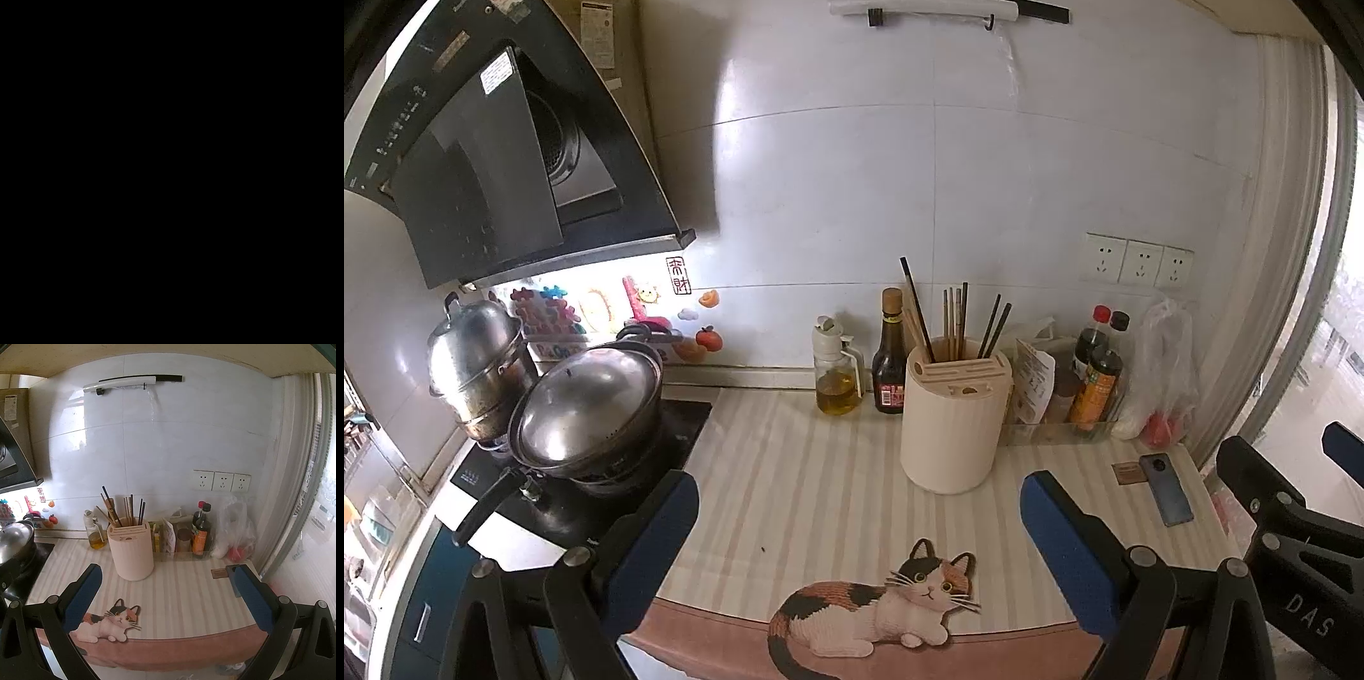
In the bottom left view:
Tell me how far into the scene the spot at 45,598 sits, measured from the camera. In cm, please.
39 cm

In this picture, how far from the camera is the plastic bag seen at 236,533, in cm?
55 cm

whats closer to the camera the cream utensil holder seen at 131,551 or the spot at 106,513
The cream utensil holder seen at 131,551

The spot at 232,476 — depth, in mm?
580 mm

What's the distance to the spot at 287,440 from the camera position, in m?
0.41 m

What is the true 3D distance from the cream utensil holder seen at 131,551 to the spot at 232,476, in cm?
46 cm

